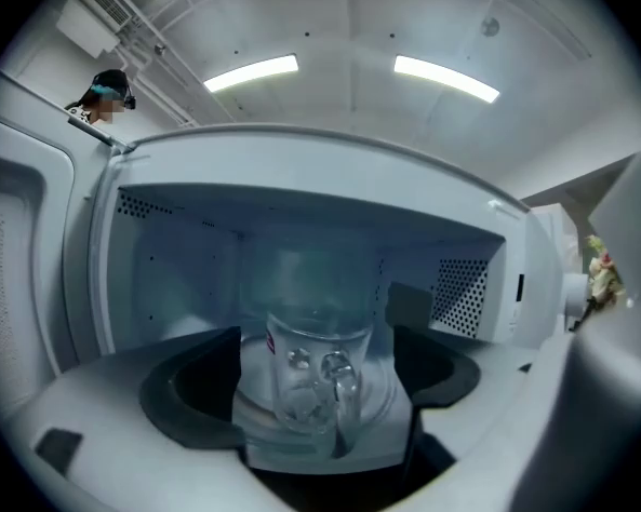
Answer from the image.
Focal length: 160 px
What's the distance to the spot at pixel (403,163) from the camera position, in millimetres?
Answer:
About 72 millimetres
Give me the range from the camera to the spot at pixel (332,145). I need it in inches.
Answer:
About 2.8 inches
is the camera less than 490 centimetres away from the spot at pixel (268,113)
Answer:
Yes
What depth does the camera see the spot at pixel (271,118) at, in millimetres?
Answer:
About 2919 millimetres
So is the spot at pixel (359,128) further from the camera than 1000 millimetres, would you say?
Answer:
Yes
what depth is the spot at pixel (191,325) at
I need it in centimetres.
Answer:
About 19.1 centimetres
